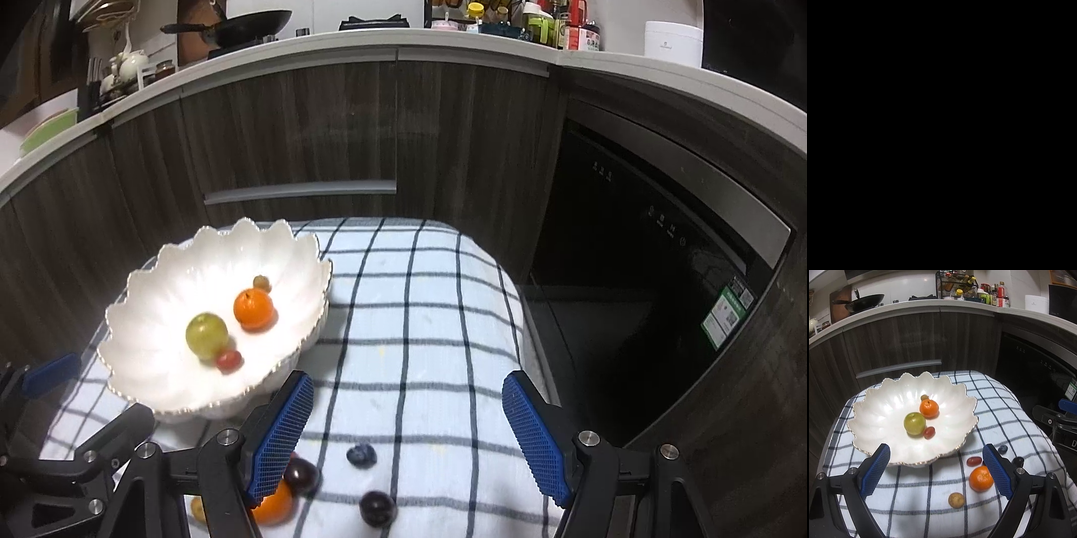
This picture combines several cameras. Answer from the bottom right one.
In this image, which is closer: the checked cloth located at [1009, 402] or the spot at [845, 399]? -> the checked cloth located at [1009, 402]
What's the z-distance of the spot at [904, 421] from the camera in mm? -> around 247 mm
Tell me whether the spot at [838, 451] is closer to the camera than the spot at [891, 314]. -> yes
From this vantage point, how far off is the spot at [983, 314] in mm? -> around 610 mm
